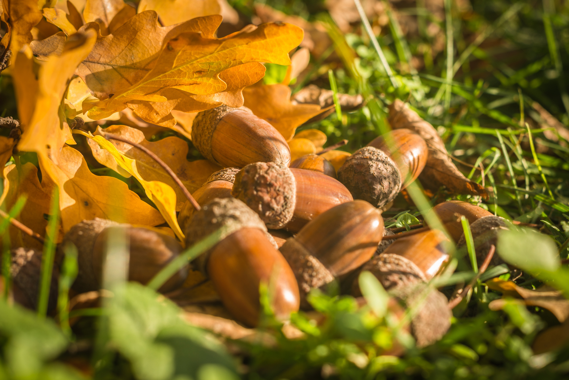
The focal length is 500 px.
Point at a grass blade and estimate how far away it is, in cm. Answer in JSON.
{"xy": [49, 256], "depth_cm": 9.9}
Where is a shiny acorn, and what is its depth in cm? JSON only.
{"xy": [242, 260], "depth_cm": 10.7}
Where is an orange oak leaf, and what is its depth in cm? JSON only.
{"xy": [201, 65], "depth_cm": 13.6}
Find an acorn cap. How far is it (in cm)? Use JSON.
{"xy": [218, 220], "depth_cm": 11.1}
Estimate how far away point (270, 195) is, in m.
0.124
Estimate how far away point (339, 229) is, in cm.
11.5
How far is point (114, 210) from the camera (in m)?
0.130
